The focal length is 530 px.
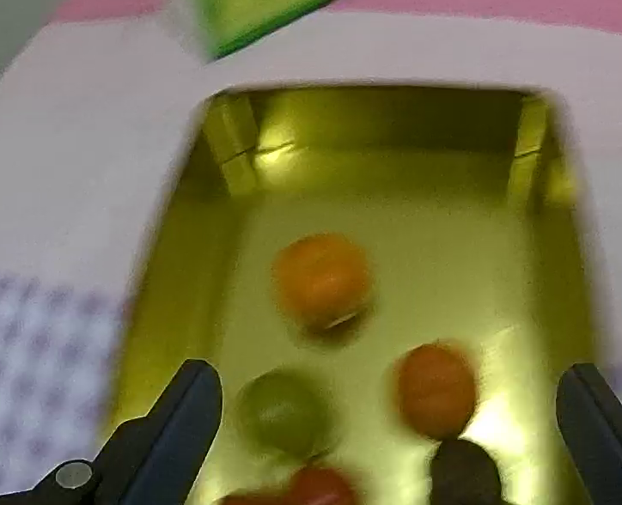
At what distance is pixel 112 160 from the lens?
0.313m

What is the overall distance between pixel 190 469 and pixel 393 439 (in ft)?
0.410

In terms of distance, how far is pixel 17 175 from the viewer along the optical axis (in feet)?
1.069

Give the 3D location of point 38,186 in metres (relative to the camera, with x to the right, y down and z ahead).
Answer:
(-0.182, -0.040, 0.315)

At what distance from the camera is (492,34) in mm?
320

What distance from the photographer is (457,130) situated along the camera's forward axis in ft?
0.837

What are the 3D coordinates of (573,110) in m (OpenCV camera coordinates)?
(0.153, -0.084, 0.275)

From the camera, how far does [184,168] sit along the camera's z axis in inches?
9.28

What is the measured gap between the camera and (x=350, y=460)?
202mm

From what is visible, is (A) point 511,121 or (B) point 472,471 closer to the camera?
(B) point 472,471

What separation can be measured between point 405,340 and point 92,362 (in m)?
0.152

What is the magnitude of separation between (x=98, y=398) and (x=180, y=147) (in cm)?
15.3

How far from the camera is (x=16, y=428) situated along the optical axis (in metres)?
0.231

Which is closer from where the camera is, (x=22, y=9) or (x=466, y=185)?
(x=466, y=185)

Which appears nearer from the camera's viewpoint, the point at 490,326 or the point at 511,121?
the point at 490,326

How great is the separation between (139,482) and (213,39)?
31.5cm

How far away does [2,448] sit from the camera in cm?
22.7
